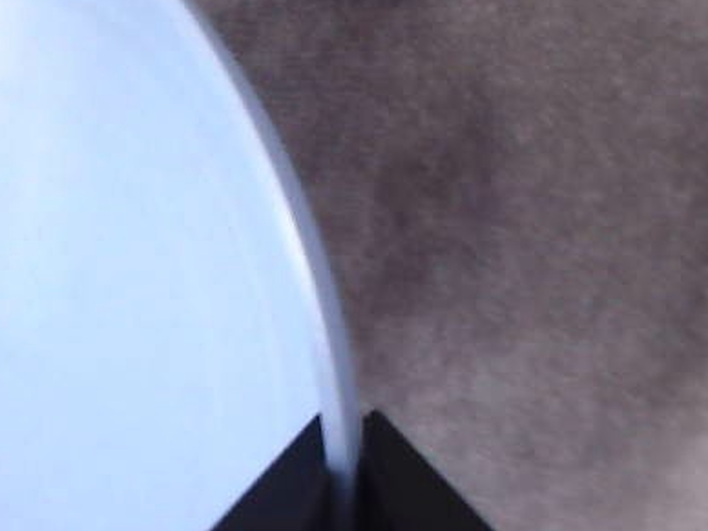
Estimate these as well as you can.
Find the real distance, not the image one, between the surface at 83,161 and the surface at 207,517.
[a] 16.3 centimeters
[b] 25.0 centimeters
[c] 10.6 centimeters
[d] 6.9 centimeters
[d] 6.9 centimeters
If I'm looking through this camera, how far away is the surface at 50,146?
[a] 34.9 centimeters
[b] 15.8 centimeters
[b] 15.8 centimeters
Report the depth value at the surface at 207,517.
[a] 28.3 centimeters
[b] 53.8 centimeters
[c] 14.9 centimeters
[c] 14.9 centimeters
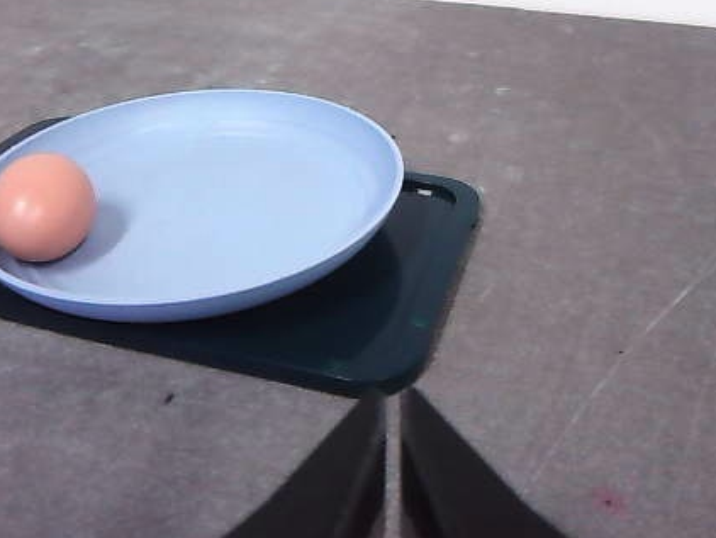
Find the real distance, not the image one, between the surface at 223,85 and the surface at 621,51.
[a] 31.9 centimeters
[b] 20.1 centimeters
[a] 31.9 centimeters
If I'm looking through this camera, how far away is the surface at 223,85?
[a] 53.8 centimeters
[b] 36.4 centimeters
[a] 53.8 centimeters
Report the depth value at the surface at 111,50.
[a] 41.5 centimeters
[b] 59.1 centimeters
[b] 59.1 centimeters
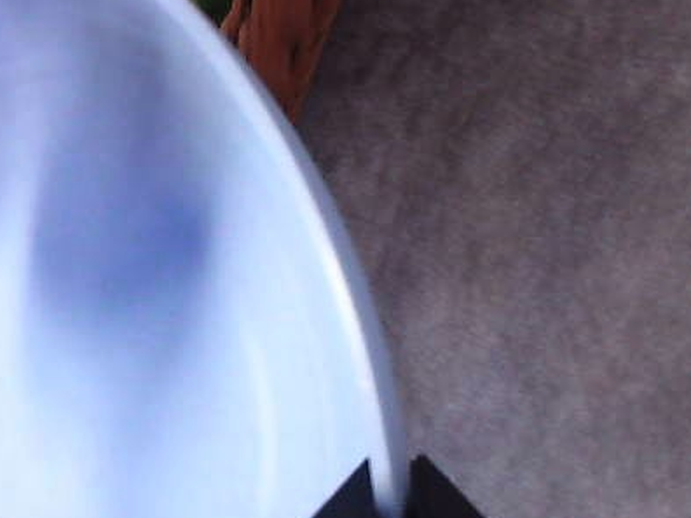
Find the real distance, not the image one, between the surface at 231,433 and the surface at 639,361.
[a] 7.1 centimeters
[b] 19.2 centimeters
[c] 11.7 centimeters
[c] 11.7 centimeters
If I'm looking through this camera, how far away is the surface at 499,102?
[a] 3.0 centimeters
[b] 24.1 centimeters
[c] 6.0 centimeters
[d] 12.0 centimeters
[b] 24.1 centimeters
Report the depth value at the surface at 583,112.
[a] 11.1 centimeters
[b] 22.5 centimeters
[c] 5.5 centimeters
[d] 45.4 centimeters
[b] 22.5 centimeters
